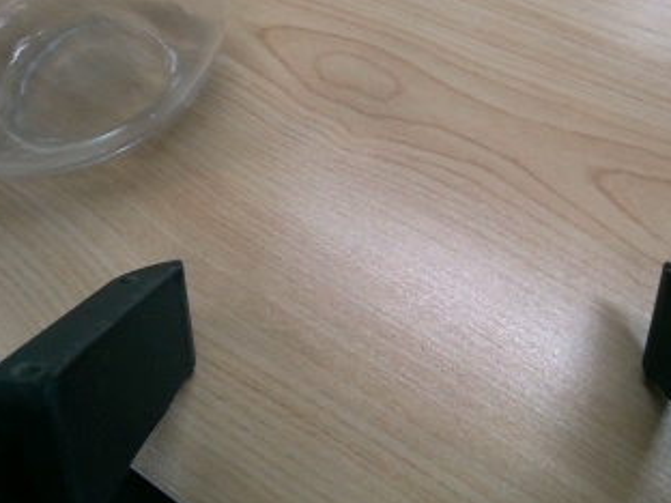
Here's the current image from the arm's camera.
<question>Locate the bowl and estimate the distance from the camera (cm). (Use 'missing' if it's out of view.)</question>
<answer>(59, 82), 13.4 cm</answer>
